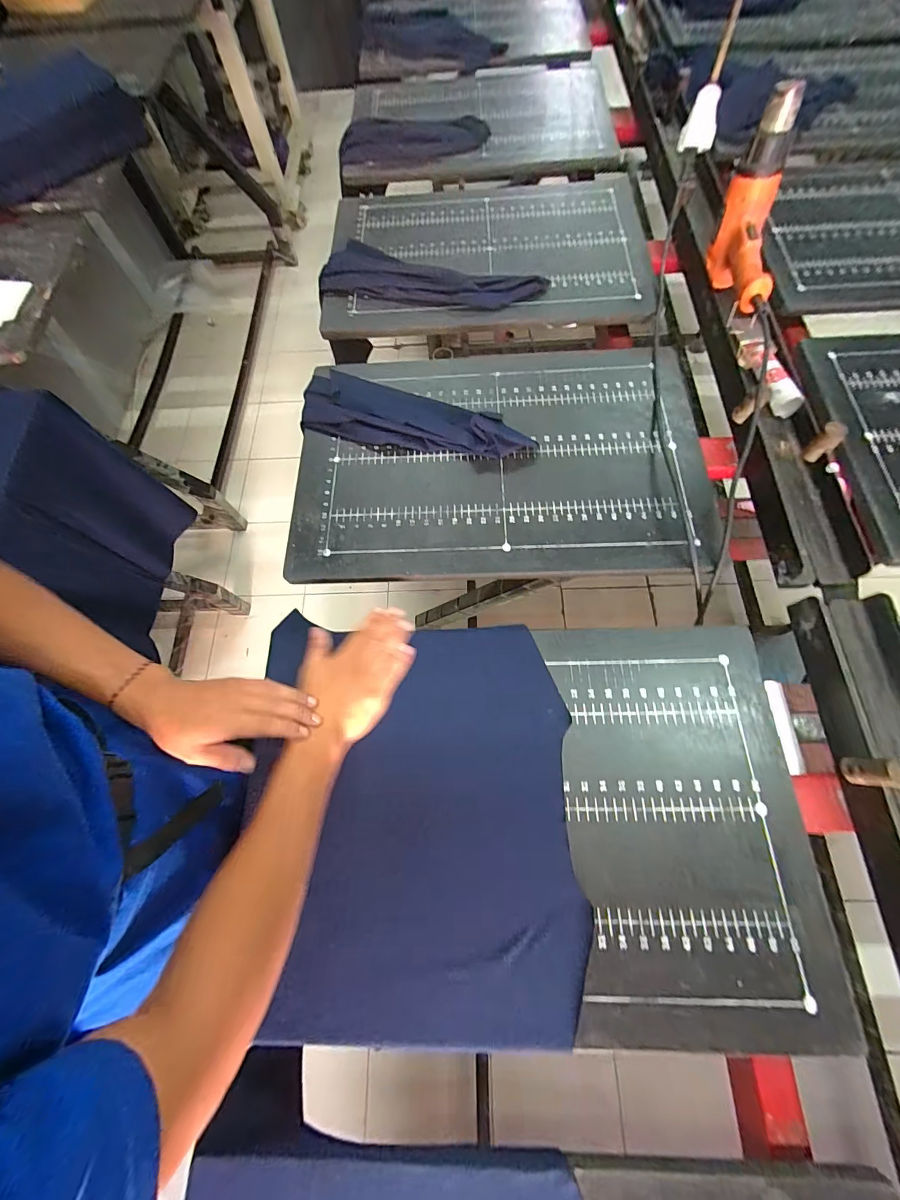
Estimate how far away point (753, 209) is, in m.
0.54
